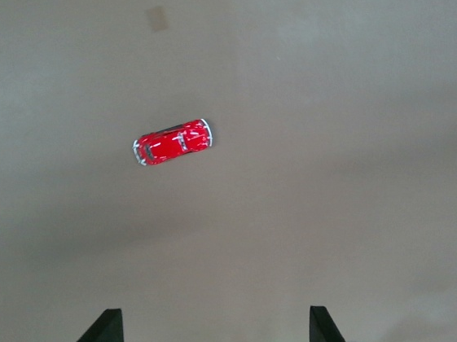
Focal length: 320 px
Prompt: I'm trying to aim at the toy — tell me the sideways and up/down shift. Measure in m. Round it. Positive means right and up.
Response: [-0.08, 0.11]

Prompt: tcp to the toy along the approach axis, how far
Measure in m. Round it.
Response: 0.30

